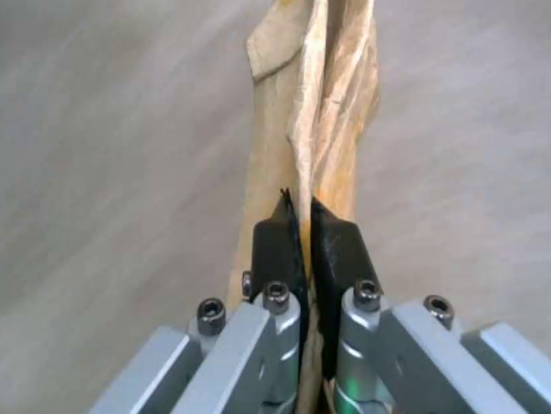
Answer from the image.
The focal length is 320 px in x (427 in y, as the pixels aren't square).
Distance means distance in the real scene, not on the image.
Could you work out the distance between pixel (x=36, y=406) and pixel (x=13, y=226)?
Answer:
approx. 0.112 m
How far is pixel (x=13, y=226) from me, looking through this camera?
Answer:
approx. 0.263 m
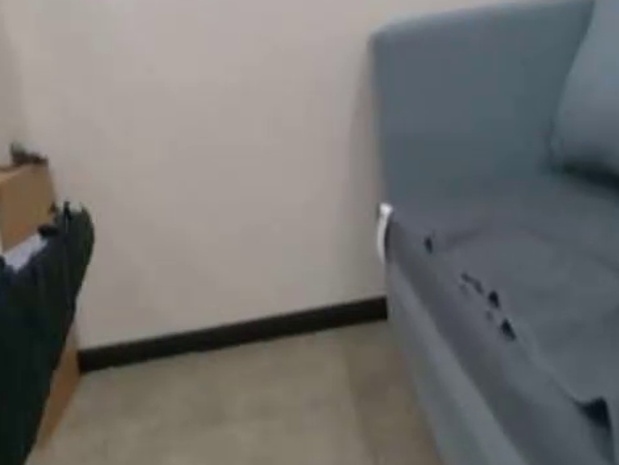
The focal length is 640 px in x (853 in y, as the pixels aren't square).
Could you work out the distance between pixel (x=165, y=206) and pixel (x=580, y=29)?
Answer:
approx. 1.047 m
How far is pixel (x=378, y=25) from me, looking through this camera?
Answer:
approx. 1.616 m
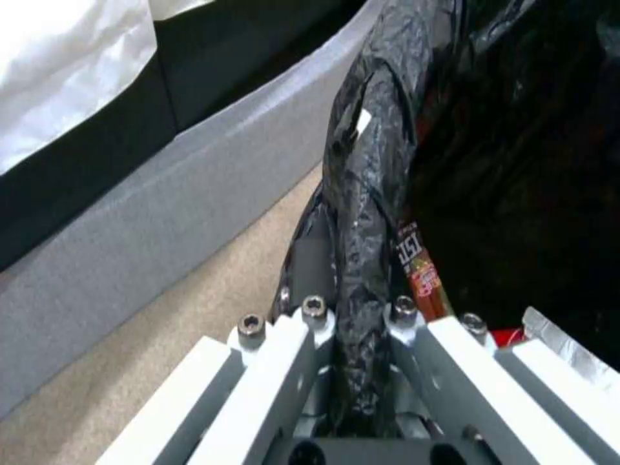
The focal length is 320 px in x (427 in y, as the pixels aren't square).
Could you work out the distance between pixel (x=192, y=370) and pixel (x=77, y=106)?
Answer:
approx. 0.308 m
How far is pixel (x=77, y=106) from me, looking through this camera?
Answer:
approx. 0.290 m
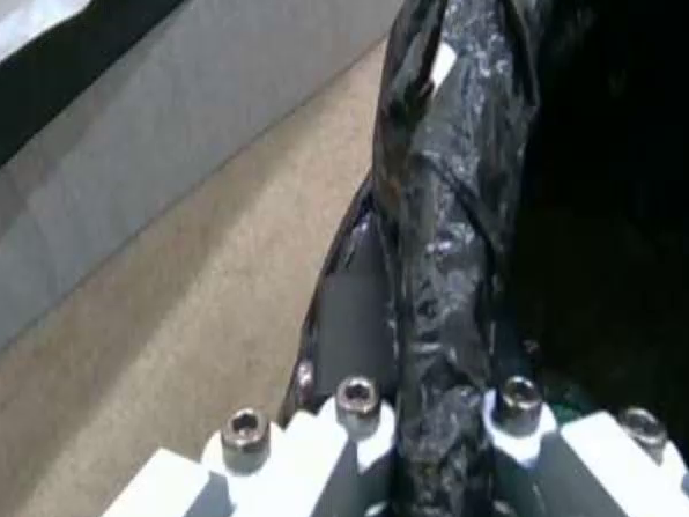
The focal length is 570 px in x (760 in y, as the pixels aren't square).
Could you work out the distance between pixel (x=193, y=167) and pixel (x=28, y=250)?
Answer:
approx. 0.188 m
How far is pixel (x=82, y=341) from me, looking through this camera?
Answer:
approx. 0.557 m
